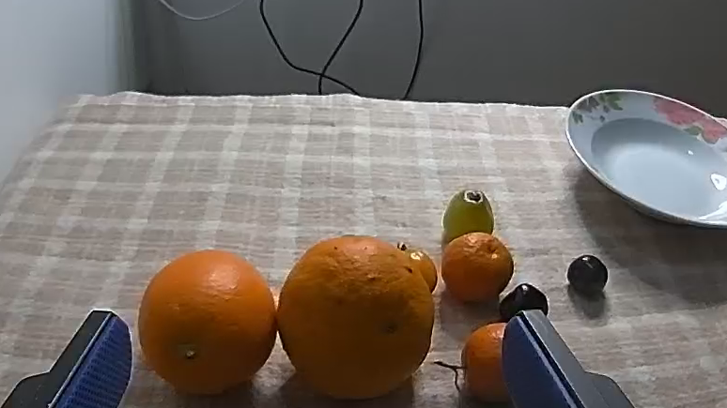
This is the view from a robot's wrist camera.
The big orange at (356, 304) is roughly 6.9 cm across.
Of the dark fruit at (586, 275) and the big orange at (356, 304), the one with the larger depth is the dark fruit.
